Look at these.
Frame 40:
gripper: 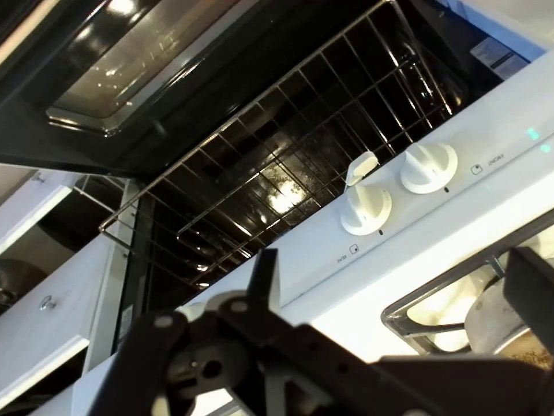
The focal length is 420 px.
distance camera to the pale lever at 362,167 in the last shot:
46 cm
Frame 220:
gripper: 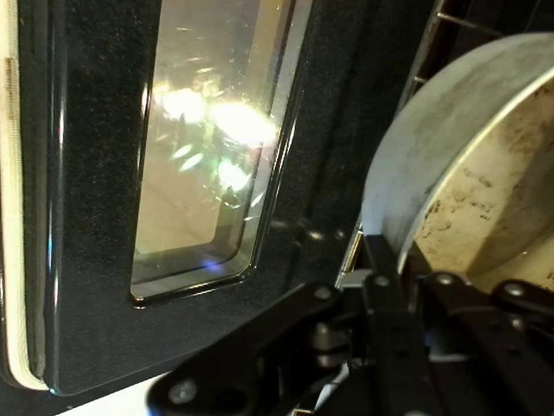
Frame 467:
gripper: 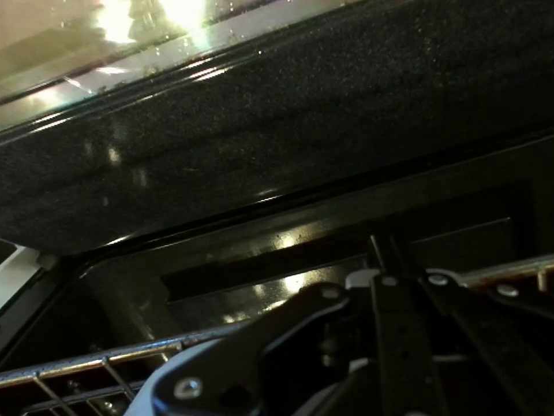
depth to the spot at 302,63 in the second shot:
38 cm
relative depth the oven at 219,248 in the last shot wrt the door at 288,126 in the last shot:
19 cm
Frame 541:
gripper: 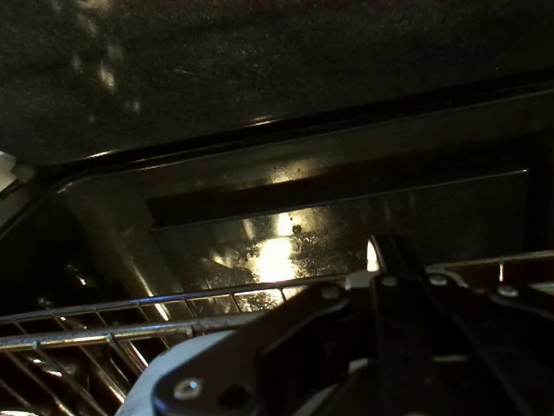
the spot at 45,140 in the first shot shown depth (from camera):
68 cm
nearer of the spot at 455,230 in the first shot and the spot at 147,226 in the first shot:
the spot at 455,230 in the first shot
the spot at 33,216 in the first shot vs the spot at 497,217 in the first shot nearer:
the spot at 497,217 in the first shot
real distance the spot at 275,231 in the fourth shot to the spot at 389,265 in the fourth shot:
35 cm
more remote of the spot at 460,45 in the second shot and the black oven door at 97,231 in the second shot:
the black oven door at 97,231 in the second shot
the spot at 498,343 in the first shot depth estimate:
36 cm
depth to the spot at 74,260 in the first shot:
100 cm
